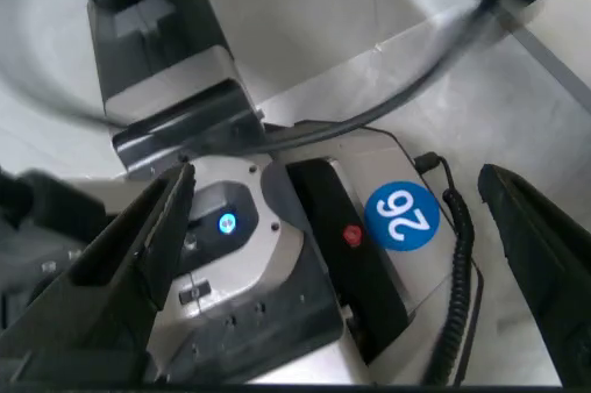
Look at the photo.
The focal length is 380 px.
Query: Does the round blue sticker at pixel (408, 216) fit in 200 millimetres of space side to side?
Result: yes
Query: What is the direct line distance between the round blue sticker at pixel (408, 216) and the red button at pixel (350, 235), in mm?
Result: approx. 80 millimetres
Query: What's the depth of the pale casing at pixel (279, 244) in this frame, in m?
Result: approx. 0.308 metres
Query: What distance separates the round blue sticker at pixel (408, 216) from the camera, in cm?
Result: approx. 50.1 centimetres
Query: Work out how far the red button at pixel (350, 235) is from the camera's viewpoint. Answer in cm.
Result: approx. 50.3 centimetres
